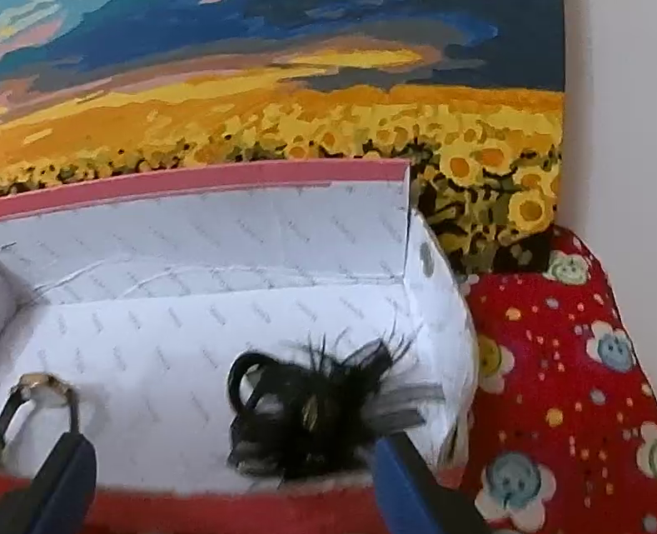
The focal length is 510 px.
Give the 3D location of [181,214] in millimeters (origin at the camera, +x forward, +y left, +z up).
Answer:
(285, 84, 31)

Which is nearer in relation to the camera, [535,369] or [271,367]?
[271,367]

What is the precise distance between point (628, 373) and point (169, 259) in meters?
0.284

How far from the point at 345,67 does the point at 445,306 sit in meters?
0.137

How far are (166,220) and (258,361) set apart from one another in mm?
119

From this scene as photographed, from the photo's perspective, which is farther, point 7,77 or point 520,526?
point 7,77

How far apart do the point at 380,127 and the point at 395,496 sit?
22.4cm

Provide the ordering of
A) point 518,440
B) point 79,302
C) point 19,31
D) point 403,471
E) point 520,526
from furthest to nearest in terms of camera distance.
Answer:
point 79,302
point 19,31
point 518,440
point 520,526
point 403,471

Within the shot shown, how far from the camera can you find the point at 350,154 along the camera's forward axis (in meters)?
0.291

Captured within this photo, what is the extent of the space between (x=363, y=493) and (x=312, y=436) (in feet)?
0.114

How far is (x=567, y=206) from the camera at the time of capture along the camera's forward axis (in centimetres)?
36.1

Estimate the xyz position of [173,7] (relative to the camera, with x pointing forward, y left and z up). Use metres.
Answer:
(0.247, 0.079, 0.145)

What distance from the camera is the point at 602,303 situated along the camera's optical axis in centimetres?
29.6

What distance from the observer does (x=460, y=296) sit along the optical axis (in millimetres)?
231

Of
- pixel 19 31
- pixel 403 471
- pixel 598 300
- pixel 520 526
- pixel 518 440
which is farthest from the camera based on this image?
pixel 598 300

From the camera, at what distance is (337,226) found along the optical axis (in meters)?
0.290

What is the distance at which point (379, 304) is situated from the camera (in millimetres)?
302

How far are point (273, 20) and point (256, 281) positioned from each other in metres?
0.158

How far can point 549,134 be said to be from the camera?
0.919 feet

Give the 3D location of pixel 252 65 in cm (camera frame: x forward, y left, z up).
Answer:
(26.5, 3.8, 11.2)

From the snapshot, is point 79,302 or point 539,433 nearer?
point 539,433

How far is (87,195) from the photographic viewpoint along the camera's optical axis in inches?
10.69

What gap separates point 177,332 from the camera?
0.956ft
